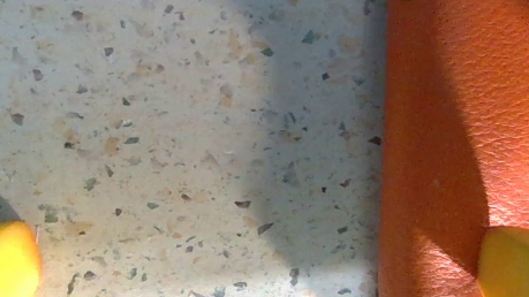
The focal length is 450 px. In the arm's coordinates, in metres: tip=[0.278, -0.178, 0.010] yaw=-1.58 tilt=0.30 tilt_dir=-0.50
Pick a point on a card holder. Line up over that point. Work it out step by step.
Card holder: pixel (500, 94)
Spot straight below the gripper: (251, 237)
Offset right in the image: about 0.045 m
Offset up in the image: about 0.033 m
Image right, in the arm's axes = (cos(yaw), sin(yaw)) = (cos(-1.58), sin(-1.58)) = (-0.009, -1.000)
Image up, in the arm's axes = (-sin(yaw), cos(yaw)) = (1.000, -0.009)
Move = offset right * image right + offset up * image up = 0.045 * (-0.009, -1.000) + 0.033 * (1.000, -0.009) = (0.033, -0.045) m
Goal = tip + move = (0.278, -0.178) + (0.033, -0.045) = (0.311, -0.223) m
Length of the move = sqrt(0.033^2 + (-0.045)^2) = 0.056 m
Lined up to begin with (within 0.02 m)? 0.056 >= 0.02, so no
